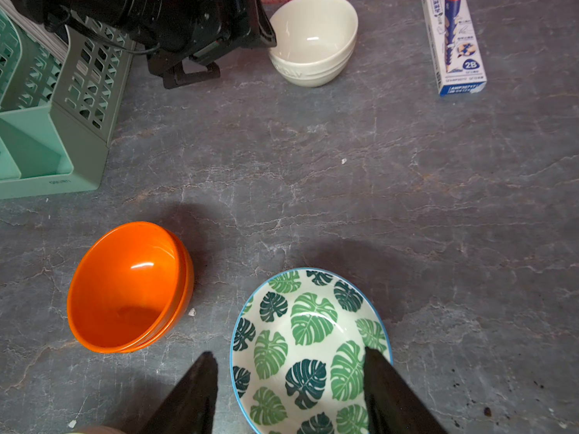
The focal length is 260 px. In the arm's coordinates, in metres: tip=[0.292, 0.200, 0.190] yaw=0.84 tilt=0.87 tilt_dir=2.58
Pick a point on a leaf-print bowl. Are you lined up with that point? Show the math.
Leaf-print bowl: at (305, 352)
Spot straight below the gripper: (320, 347)
Gap right in the picture ≈ -0.014 m
Gap up in the picture ≈ -0.004 m
Picture right, in the arm's axes = (cos(yaw), sin(yaw)) = (cos(0.84), sin(0.84)) = (0.667, 0.745)
Picture up, in the arm's axes = (-sin(yaw), cos(yaw)) = (-0.745, 0.667)
Move = gap right × picture right + gap up × picture up = -0.014 × (0.667, 0.745) + (-0.004) × (-0.745, 0.667) = (-0.006, -0.013) m
New position = tip + move = (0.292, 0.200) + (-0.006, -0.013) = (0.286, 0.187) m
Distance to move = √((-0.006)² + (-0.013)²) = 0.014 m
Lined up (within 0.02 m)? 0.014 < 0.02, so yes
